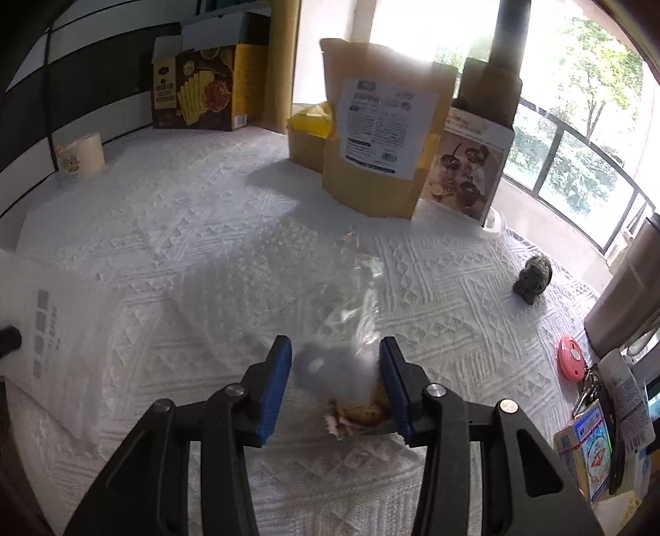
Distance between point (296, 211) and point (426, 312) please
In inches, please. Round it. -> 7 in
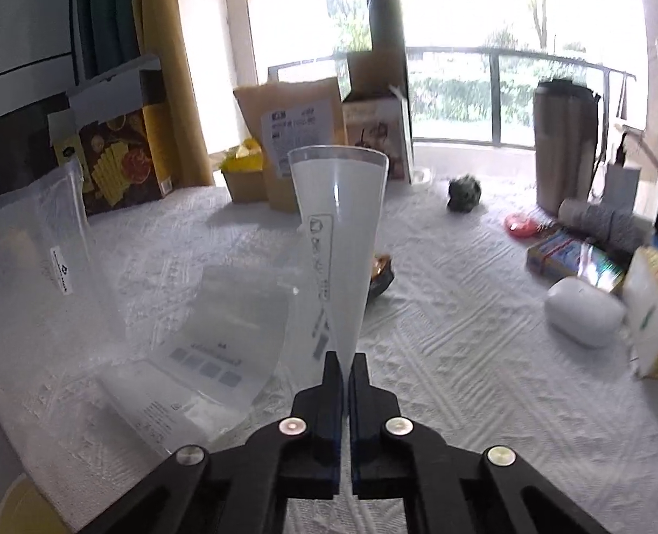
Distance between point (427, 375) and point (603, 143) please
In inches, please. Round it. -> 14 in
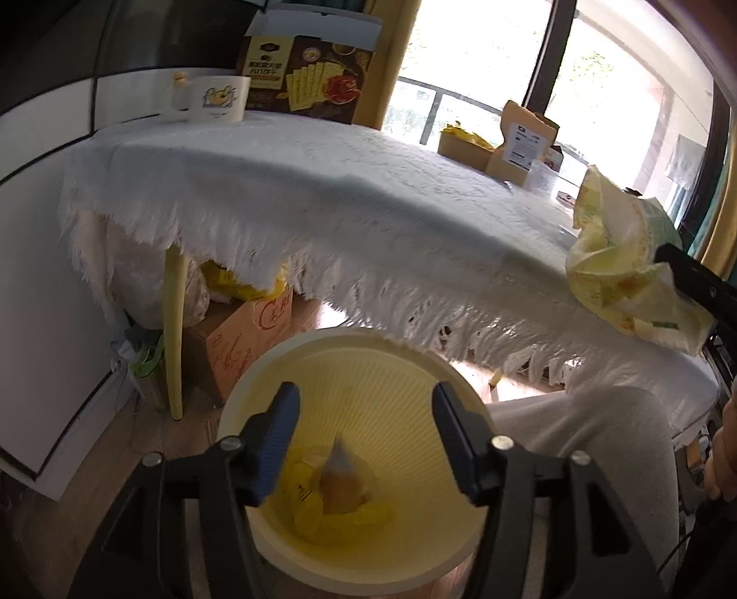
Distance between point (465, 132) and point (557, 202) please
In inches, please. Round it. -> 12 in
